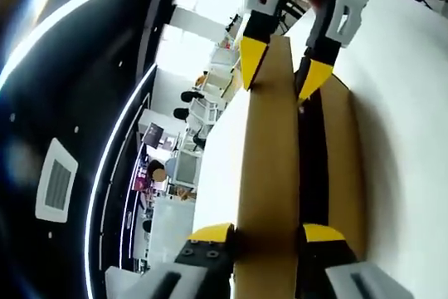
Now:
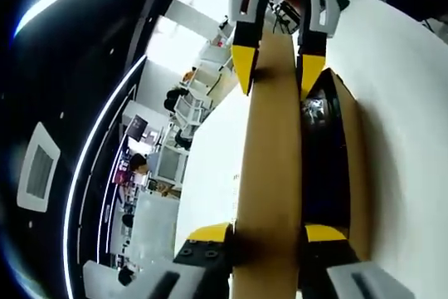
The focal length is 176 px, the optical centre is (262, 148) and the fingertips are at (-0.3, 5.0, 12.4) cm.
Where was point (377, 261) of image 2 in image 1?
[374, 261]
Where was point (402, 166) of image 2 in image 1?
[402, 163]
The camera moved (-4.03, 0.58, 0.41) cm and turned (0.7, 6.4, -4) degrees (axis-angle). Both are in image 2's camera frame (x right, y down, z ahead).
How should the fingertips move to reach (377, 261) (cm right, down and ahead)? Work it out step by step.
Same point in image 1: (374, 261)
Lens distortion: too large to triangulate
Depth by eye: about 15.7 cm
Right of the camera: about 15.0 cm
Down from the camera: about 14.8 cm
Offset = (right, down, depth) - fingertips = (15.0, 14.8, 15.7) - (-0.3, 5.0, 12.4) = (15.3, 9.8, 3.3) cm
Would the fingertips close on that exact spot? no
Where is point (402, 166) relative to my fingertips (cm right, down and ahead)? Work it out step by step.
Same point in image 1: (402, 163)
Lens distortion: too large to triangulate
Depth by eye: about 18.2 cm
Right of the camera: about 19.1 cm
Down from the camera: about 2.5 cm
Offset = (right, down, depth) - fingertips = (19.1, 2.5, 18.2) - (-0.3, 5.0, 12.4) = (19.4, -2.5, 5.8) cm
Would the fingertips close on that exact spot? no
